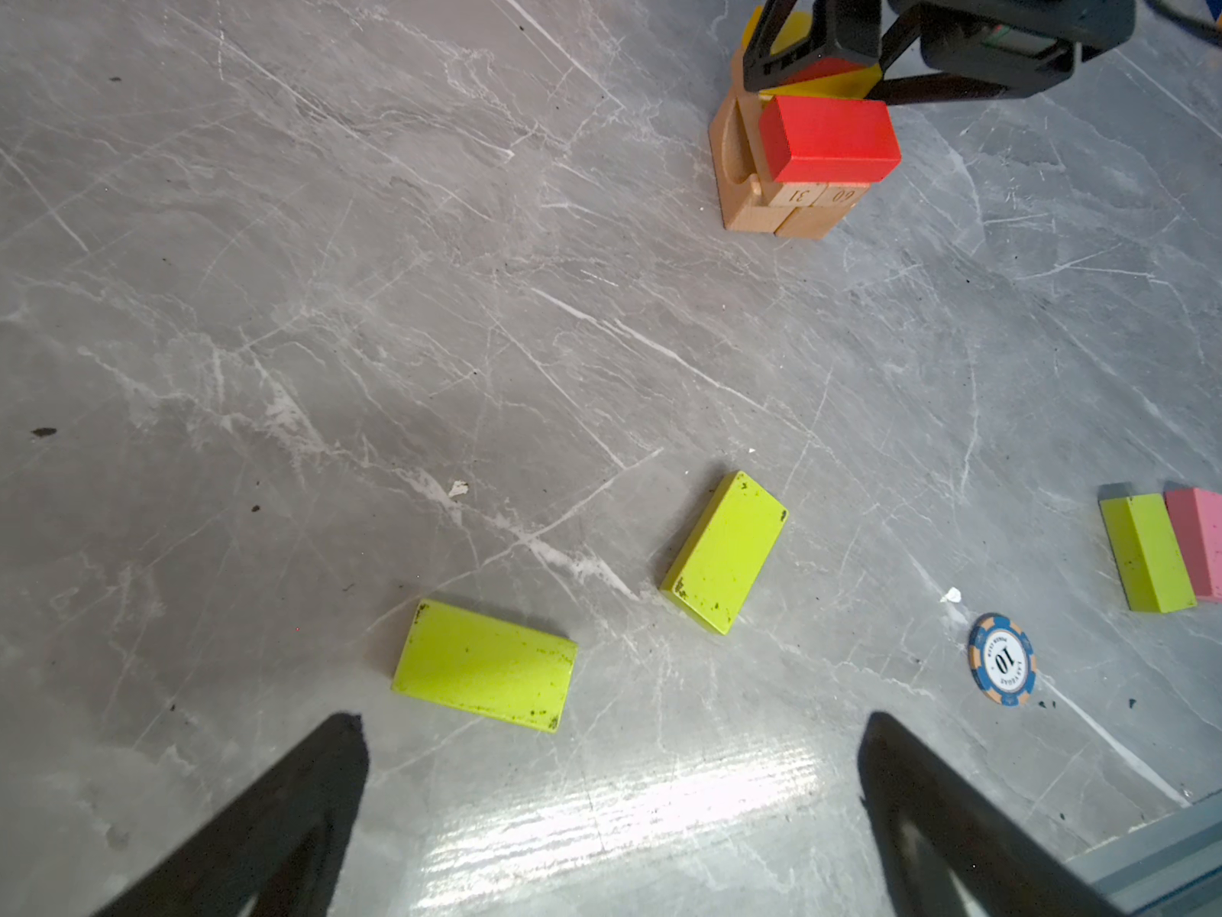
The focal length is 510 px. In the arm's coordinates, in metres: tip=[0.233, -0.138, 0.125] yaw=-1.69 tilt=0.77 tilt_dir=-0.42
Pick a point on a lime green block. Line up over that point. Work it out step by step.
Lime green block: at (475, 663)
Where the gripper would land: (531, 673)
Error right in the image ≈ -0.021 m
Error up in the image ≈ 0.004 m
Image right, in the arm's axes = (cos(yaw), sin(yaw)) = (cos(-1.69), sin(-1.69)) = (-0.119, -0.993)
Image up, in the arm's axes = (-sin(yaw), cos(yaw)) = (0.993, -0.119)
Move = error right × image right + error up × image up = -0.021 × (-0.119, -0.993) + 0.004 × (0.993, -0.119) = (0.006, 0.020) m
Goal = tip + move = (0.233, -0.138) + (0.006, 0.020) = (0.239, -0.118) m
Distance to move = √(0.006² + 0.020²) = 0.021 m
Lined up already (within 0.02 m)? 0.021 ≥ 0.02, so no
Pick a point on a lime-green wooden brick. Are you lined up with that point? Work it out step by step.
Lime-green wooden brick: at (1137, 520)
Where the gripper would land: (531, 673)
Error right in the image ≈ 0.339 m
Error up in the image ≈ 0.061 m
Image right, in the arm's axes = (cos(yaw), sin(yaw)) = (cos(-1.69), sin(-1.69)) = (-0.119, -0.993)
Image up, in the arm's axes = (-sin(yaw), cos(yaw)) = (0.993, -0.119)
Move = error right × image right + error up × image up = 0.339 × (-0.119, -0.993) + 0.061 × (0.993, -0.119) = (0.020, -0.344) m
Goal = tip + move = (0.233, -0.138) + (0.020, -0.344) = (0.253, -0.482) m
Distance to move = √(0.020² + (-0.344)²) = 0.345 m
Lined up (within 0.02 m)? 0.345 ≥ 0.02, so no
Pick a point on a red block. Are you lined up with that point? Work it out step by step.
Red block: at (826, 138)
Where the gripper would land: (531, 673)
Error right in the image ≈ 0.114 m
Error up in the image ≈ 0.203 m
Image right, in the arm's axes = (cos(yaw), sin(yaw)) = (cos(-1.69), sin(-1.69)) = (-0.119, -0.993)
Image up, in the arm's axes = (-sin(yaw), cos(yaw)) = (0.993, -0.119)
Move = error right × image right + error up × image up = 0.114 × (-0.119, -0.993) + 0.203 × (0.993, -0.119) = (0.188, -0.137) m
Goal = tip + move = (0.233, -0.138) + (0.188, -0.137) = (0.421, -0.275) m
Distance to move = √(0.188² + (-0.137)²) = 0.233 m
Lined up (within 0.02 m)? 0.233 ≥ 0.02, so no
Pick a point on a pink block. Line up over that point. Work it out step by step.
Pink block: at (1198, 510)
Where the gripper would land: (531, 673)
Error right in the image ≈ 0.392 m
Error up in the image ≈ 0.068 m
Image right, in the arm's axes = (cos(yaw), sin(yaw)) = (cos(-1.69), sin(-1.69)) = (-0.119, -0.993)
Image up, in the arm's axes = (-sin(yaw), cos(yaw)) = (0.993, -0.119)
Move = error right × image right + error up × image up = 0.392 × (-0.119, -0.993) + 0.068 × (0.993, -0.119) = (0.021, -0.397) m
Goal = tip + move = (0.233, -0.138) + (0.021, -0.397) = (0.254, -0.535) m
Distance to move = √(0.021² + (-0.397)²) = 0.398 m
Lined up already (within 0.02 m)? 0.398 ≥ 0.02, so no
